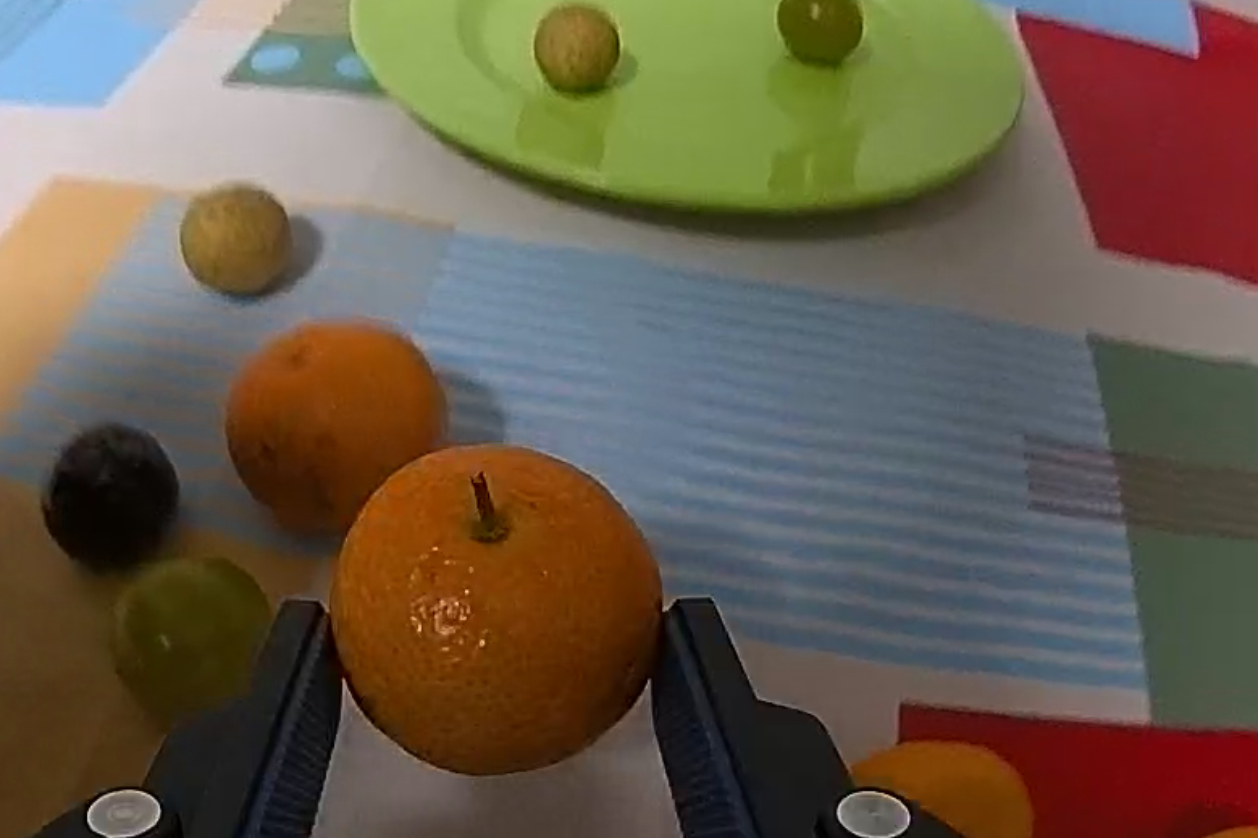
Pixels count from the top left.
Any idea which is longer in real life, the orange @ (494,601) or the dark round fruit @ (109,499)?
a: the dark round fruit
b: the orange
b
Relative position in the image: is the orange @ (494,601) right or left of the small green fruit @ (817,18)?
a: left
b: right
a
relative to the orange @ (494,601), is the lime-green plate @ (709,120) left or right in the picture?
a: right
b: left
a
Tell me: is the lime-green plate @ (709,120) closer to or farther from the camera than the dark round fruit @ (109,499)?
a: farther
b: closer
a
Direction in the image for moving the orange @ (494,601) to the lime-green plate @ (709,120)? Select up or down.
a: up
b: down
a
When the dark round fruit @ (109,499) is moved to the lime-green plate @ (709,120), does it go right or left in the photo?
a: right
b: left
a
